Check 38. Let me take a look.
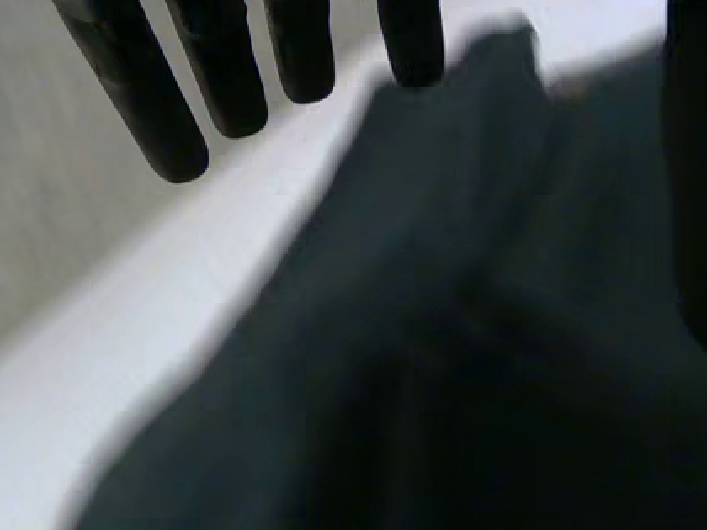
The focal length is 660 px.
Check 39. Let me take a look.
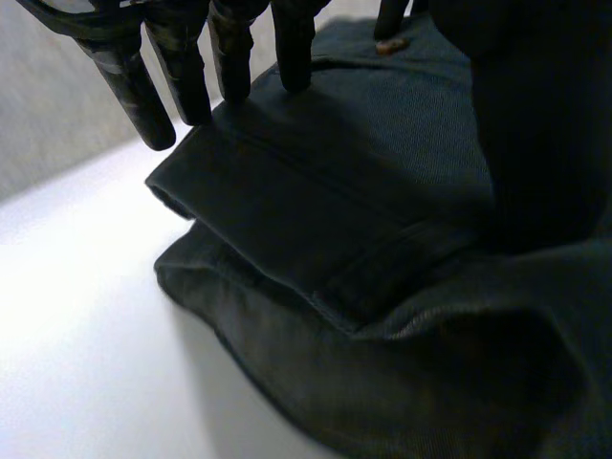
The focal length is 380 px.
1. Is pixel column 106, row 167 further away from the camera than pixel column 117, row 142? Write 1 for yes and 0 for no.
0
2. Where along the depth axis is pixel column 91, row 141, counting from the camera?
~518 mm
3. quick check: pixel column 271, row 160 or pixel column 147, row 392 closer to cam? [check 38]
Pixel column 147, row 392
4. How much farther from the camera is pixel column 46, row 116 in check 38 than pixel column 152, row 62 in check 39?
170 mm
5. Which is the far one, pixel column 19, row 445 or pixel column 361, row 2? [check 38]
Pixel column 361, row 2
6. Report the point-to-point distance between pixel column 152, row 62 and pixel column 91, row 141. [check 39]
~138 mm
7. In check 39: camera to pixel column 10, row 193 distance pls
~490 mm
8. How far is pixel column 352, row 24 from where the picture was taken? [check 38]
~798 mm
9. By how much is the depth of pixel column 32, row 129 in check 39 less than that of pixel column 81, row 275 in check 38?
257 mm
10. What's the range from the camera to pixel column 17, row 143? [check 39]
~476 mm
